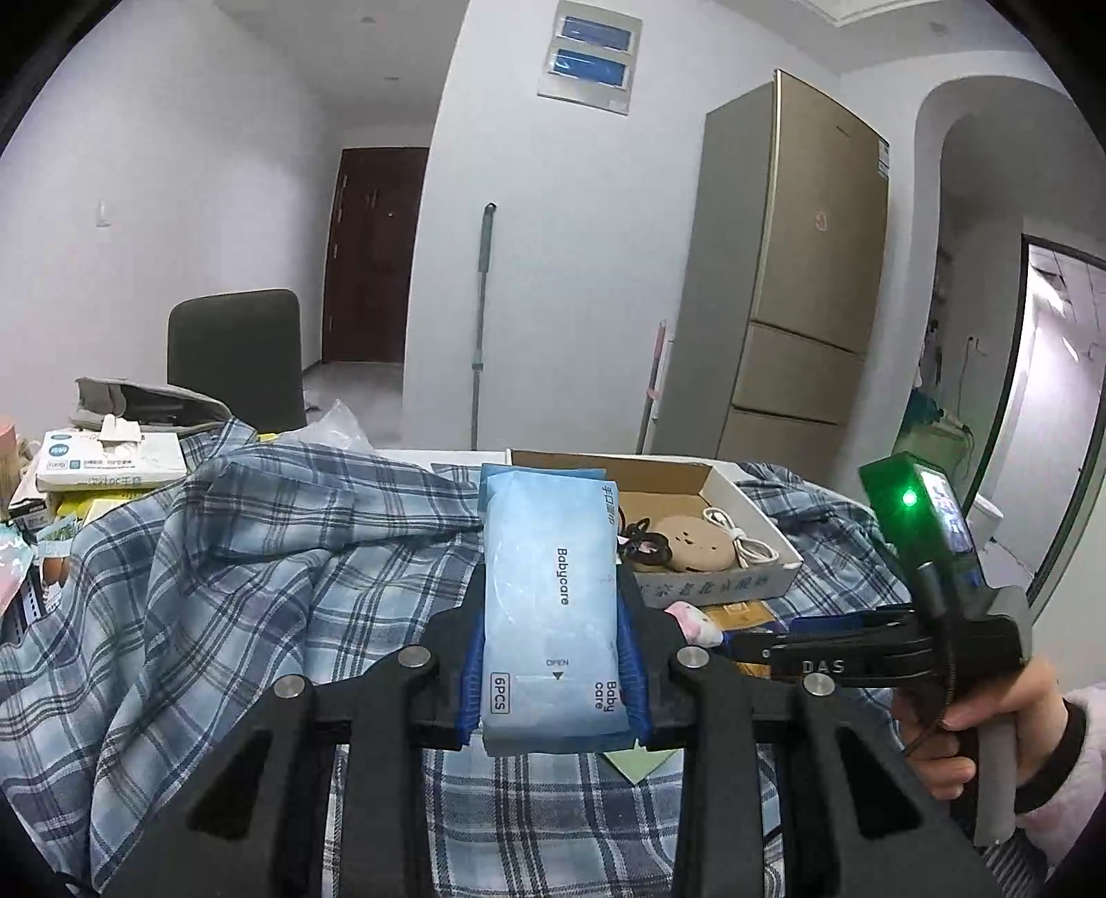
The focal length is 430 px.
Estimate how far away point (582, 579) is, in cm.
10.3
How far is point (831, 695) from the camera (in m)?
0.060
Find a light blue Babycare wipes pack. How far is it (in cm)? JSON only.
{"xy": [550, 608], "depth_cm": 9.8}
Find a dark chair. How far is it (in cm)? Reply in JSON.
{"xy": [239, 353], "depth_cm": 74.8}
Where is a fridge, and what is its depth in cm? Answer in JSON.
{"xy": [795, 277], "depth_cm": 95.2}
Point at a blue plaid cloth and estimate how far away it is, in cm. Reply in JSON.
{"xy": [242, 588], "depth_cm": 21.6}
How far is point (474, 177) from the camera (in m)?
1.139
